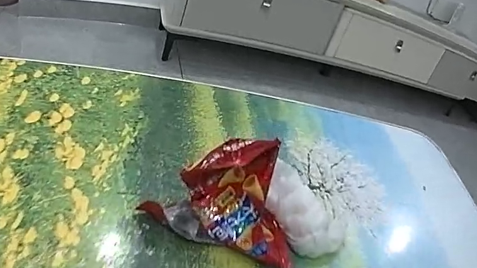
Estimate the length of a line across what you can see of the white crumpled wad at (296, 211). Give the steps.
Real size ≈ 3.1 cm
Endpoints: (280, 224), (318, 195)
Size in the image = √((318 - 280)² + (224 - 195)²) = 48 px
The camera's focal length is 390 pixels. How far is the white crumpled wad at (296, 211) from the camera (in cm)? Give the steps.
Distance = focal length × real size / size in the image = 390 × 3.1 / 48 = 25.2 cm
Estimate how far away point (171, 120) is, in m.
0.317
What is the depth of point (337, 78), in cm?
168.2
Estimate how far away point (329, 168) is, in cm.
33.6
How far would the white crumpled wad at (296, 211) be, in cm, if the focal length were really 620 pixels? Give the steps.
Distance = focal length × real size / size in the image = 620 × 3.1 / 48 = 40.0 cm
